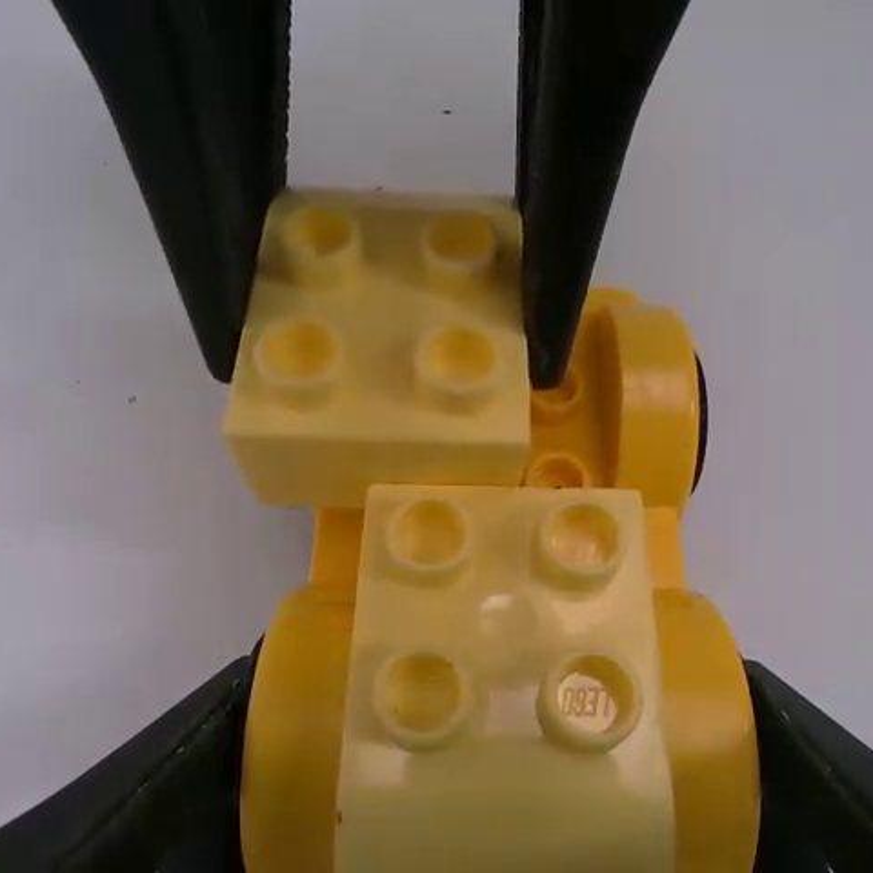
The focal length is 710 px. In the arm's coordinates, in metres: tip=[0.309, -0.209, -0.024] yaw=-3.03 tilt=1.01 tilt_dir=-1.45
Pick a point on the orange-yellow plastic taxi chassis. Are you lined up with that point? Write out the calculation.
Orange-yellow plastic taxi chassis: pixel (310, 728)
Where the gripper would land, going straight down: (492, 701)
Offset right in the picture ≈ -0.019 m
Offset up in the picture ≈ -0.006 m
Picture right, in the arm's axes = (cos(yaw), sin(yaw)) = (cos(-3.03), sin(-3.03)) = (-0.994, -0.111)
Picture up, in the arm's axes = (-sin(yaw), cos(yaw)) = (0.111, -0.994)
Move = offset right × picture right + offset up × picture up = -0.019 × (-0.994, -0.111) + (-0.006) × (0.111, -0.994) = (0.018, 0.008) m
Goal = tip + move = (0.309, -0.209) + (0.018, 0.008) = (0.327, -0.201) m
Length of the move = √(0.018² + 0.008²) = 0.01970 m
Lined up (within 0.02 m)? 0.01970 < 0.02, so yes
